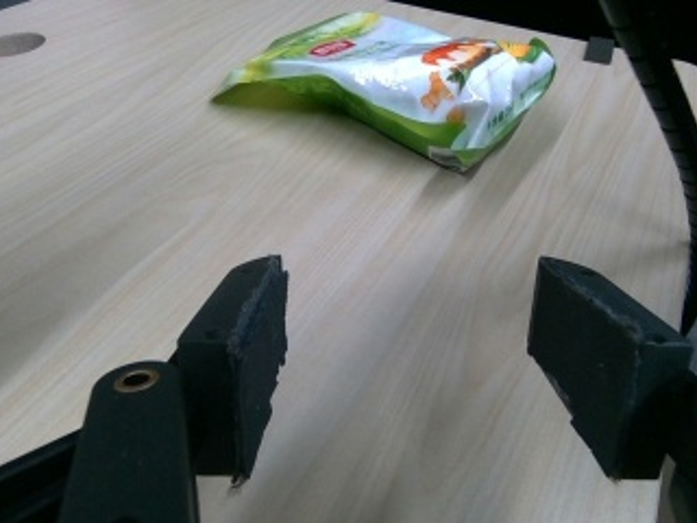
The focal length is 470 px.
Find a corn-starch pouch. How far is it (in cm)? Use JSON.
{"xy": [441, 90], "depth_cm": 25.3}
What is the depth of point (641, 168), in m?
0.28
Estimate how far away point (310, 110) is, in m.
0.32
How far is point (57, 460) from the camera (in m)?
0.06
